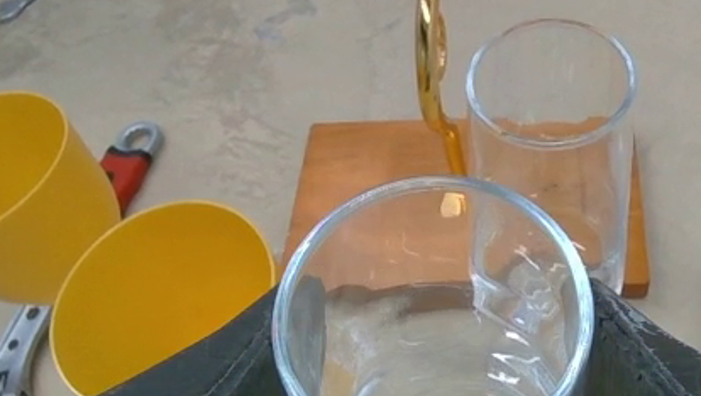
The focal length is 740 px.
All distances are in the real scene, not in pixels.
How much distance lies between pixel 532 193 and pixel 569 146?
23 mm

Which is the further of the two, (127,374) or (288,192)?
(288,192)

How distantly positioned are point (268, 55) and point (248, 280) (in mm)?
305

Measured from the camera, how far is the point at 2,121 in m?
0.37

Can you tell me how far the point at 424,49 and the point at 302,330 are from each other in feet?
0.69

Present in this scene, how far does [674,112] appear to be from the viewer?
466 millimetres

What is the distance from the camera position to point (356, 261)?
0.13m

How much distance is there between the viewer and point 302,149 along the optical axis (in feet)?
1.71

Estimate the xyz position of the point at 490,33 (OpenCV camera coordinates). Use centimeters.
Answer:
(10.6, -12.5, 54.3)

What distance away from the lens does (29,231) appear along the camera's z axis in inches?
13.00

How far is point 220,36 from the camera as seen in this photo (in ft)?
1.98

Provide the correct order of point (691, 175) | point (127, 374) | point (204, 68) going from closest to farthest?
1. point (127, 374)
2. point (691, 175)
3. point (204, 68)

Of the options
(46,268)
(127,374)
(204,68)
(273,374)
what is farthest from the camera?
(204,68)

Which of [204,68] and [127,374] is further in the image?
[204,68]

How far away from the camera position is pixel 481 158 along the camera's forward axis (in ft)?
0.68

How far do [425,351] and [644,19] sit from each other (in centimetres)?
45.1

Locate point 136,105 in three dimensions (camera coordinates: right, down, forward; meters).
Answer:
(-0.159, -0.070, 0.581)

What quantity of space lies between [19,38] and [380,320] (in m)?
0.61

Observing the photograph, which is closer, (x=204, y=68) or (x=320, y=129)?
(x=320, y=129)

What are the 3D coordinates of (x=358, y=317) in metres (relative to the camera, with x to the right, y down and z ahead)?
(0.002, 0.021, 0.135)

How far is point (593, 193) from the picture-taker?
0.667ft

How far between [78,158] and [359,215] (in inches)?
10.06

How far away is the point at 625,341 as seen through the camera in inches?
4.09
